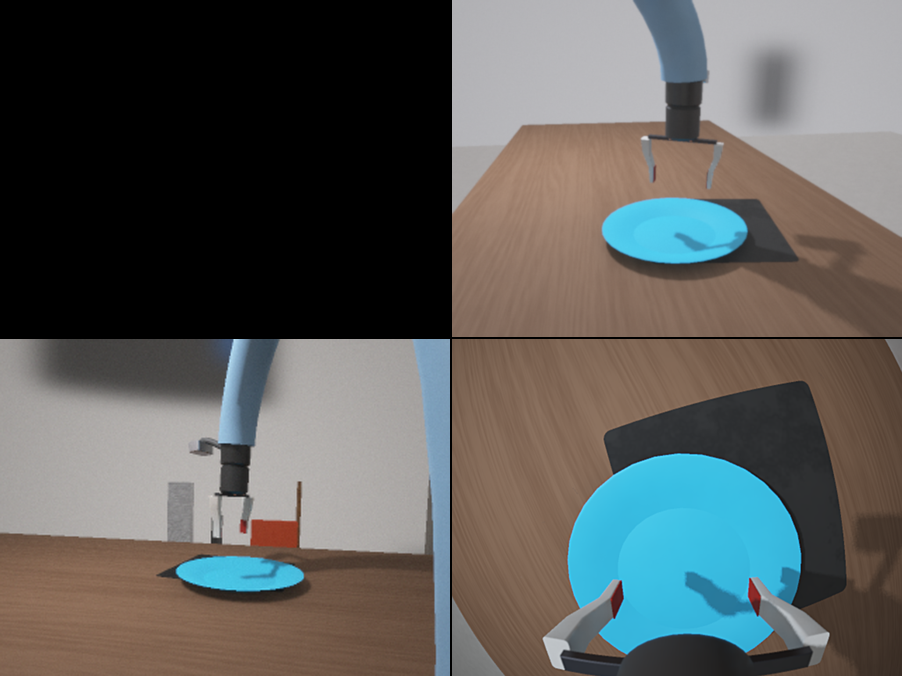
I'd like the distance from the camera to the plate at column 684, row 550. ~25.8 cm
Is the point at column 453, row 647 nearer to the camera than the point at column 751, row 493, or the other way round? the point at column 751, row 493
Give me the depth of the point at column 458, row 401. ~25.0 cm
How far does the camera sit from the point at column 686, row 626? ~27.1 cm
